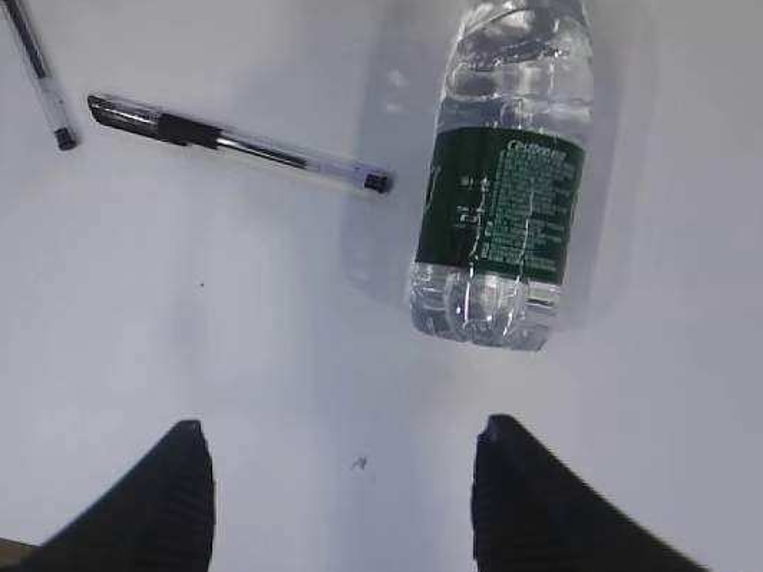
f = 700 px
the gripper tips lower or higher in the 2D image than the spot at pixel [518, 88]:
lower
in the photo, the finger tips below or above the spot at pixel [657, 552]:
above
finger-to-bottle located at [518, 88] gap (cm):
18.9
